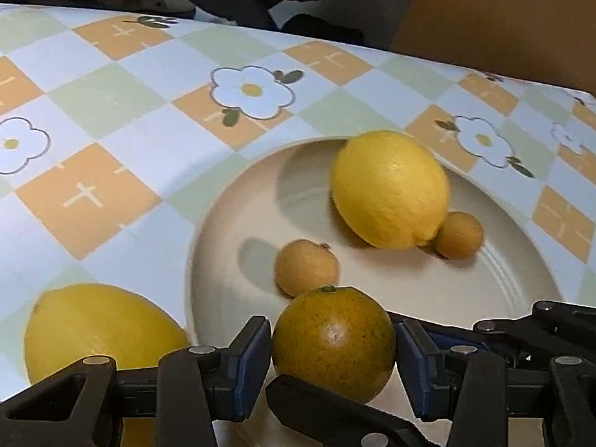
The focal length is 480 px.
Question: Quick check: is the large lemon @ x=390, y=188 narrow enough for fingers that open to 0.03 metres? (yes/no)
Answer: No.

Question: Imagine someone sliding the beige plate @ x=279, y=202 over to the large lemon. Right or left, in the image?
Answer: Right.

